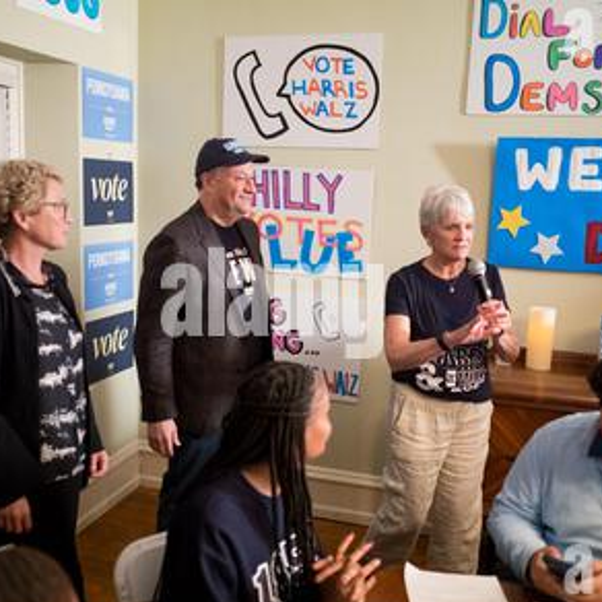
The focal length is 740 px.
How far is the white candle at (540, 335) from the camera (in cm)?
263.9
